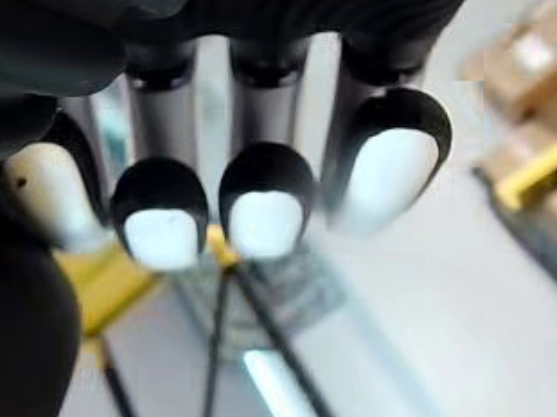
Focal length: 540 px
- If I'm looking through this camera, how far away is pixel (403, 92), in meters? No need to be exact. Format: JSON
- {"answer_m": 0.10}
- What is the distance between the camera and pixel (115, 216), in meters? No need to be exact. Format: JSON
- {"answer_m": 0.10}
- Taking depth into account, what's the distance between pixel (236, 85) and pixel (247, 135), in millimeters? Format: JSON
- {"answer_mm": 12}
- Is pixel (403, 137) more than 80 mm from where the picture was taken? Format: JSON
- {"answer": true}
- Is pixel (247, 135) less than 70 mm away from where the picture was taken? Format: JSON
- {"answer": false}
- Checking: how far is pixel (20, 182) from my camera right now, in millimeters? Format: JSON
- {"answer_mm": 95}
